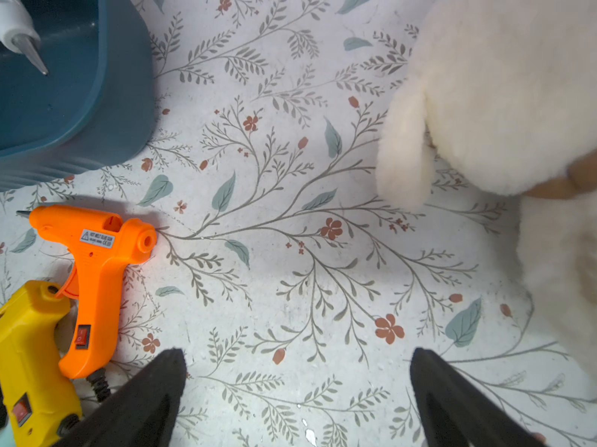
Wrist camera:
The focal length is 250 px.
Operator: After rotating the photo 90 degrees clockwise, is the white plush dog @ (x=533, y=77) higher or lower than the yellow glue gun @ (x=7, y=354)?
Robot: lower
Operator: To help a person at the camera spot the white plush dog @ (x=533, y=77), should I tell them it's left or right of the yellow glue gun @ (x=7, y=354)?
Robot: right
